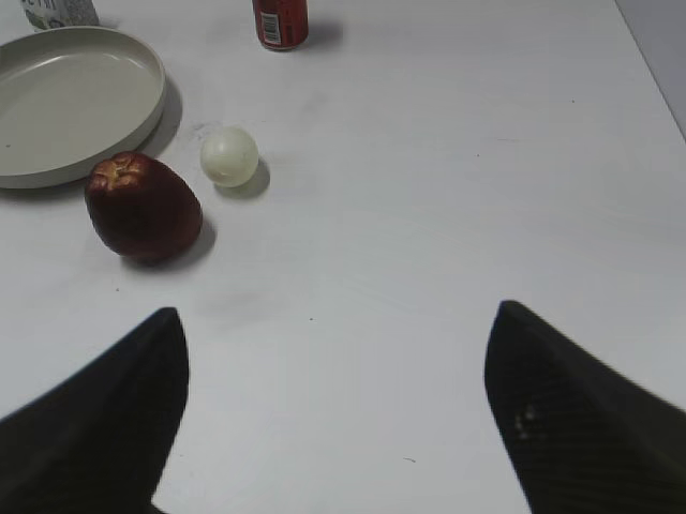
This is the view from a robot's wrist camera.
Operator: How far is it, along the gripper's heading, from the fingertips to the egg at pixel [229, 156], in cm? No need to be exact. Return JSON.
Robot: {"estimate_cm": 30}
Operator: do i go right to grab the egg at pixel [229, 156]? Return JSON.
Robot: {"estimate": false}
